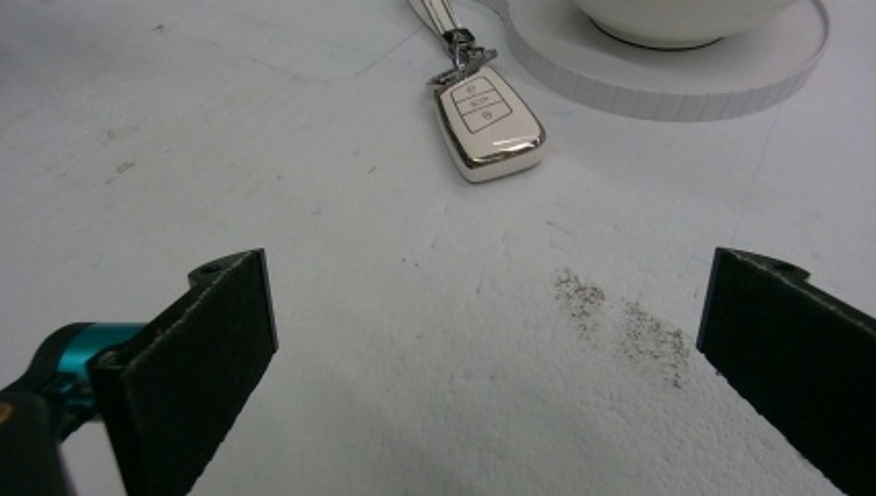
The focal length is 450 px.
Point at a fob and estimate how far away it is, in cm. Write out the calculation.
Position in the image: (490, 127)
Edge pixels: (447, 144), (526, 108)
Size in pixels = √((526 - 447)² + (144 - 108)²) = 87 px
Real size ≈ 3.9 cm
Depth = focal length · real size / size in pixels = 450 · 3.9 / 87 = 20.2 cm
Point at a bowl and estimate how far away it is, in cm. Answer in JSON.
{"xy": [668, 25], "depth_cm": 20.4}
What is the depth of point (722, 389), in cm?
14.0
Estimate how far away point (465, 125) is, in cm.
20.0
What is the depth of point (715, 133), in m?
0.208
